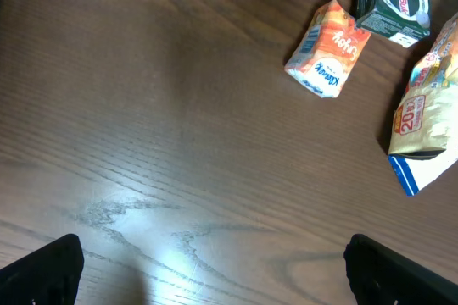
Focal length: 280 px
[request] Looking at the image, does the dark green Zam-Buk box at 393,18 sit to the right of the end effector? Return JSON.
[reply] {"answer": true}
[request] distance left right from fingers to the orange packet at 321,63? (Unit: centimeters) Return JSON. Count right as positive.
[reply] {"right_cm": 9.8}
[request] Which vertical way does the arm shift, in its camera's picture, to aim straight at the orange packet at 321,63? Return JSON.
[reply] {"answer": "up"}
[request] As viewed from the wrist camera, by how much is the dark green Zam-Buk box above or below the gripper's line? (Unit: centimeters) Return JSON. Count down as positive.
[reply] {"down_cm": -7.3}
